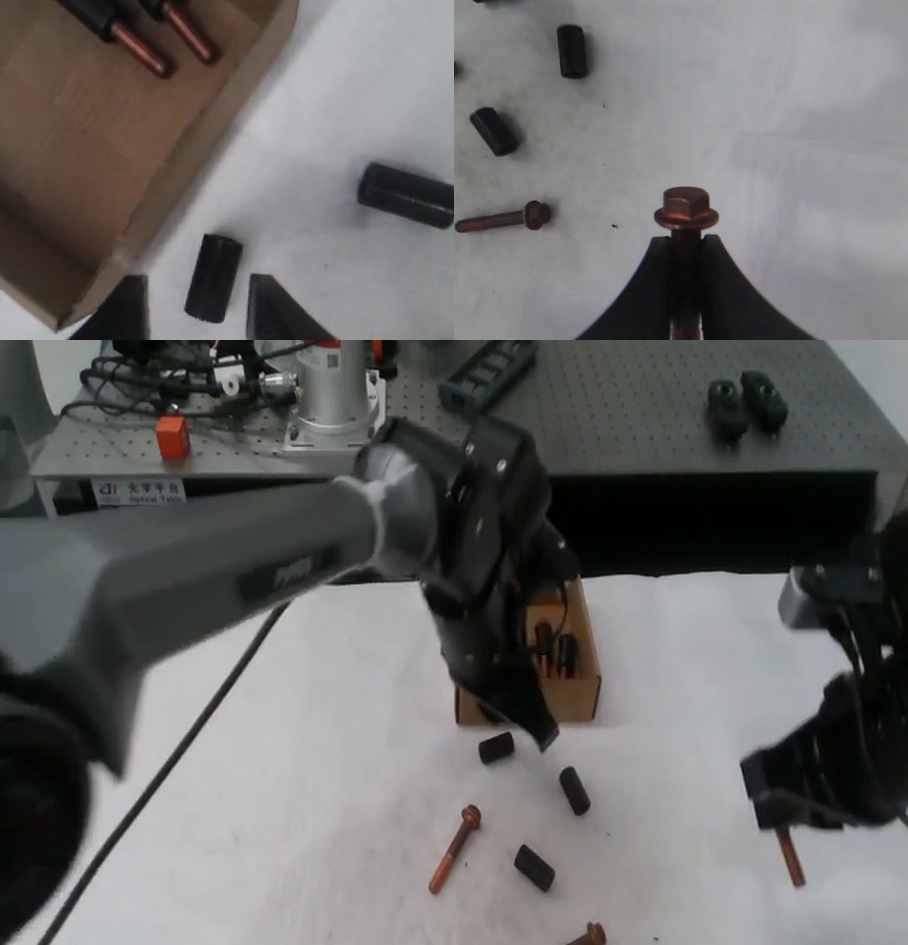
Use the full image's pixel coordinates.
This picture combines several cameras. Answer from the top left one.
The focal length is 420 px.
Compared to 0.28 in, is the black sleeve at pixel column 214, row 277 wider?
yes
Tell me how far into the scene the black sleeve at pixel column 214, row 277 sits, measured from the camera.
The z-distance from the camera to the black sleeve at pixel column 214, row 277 is 17.1 cm.
